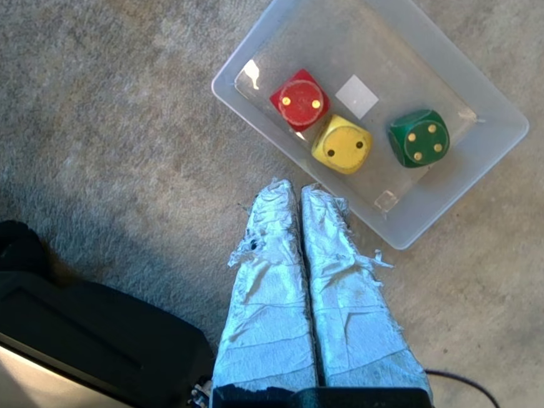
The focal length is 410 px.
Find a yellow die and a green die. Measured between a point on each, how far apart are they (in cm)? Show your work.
Yellow die: pixel (342, 146), depth ~ 41.4 cm
Green die: pixel (417, 130), depth ~ 40.8 cm
Difference across the image ~ 7.6 cm
Depth difference = 41.4 - 40.8 = 0.6 cm
Distance = sqrt(difference across the image**2 + depth difference**2) = sqrt(7.6**2 + 0.6**2) = 7.6 cm
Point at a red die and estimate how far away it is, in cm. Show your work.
Pixel: (300, 101)
Edge pixels: (285, 82), (317, 121)
Apparent size = sqrt((317 - 285)**2 + (121 - 82)**2) = 50 px
Physical size ~ 4.9 cm
Distance from the camera = focal length * physical size / apparent size = 410 * 4.9 / 50 = 40.2 cm
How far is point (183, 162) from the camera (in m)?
0.478
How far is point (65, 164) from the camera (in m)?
0.482
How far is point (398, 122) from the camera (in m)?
0.433
